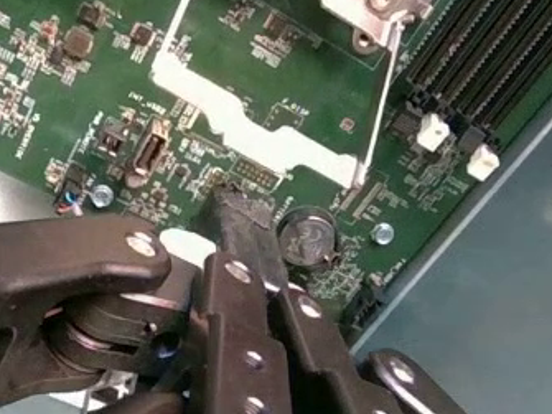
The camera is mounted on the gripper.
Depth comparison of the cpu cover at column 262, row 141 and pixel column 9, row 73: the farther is pixel column 9, row 73.
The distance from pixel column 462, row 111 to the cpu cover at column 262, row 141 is 87 mm.
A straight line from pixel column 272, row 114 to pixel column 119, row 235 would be 114 mm long.
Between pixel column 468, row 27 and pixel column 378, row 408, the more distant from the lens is pixel column 468, row 27.
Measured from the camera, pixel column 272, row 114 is 218 mm away.
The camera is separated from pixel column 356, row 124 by 223 mm.
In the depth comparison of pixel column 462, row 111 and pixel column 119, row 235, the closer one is pixel column 119, row 235.
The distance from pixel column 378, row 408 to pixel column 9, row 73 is 159 mm.
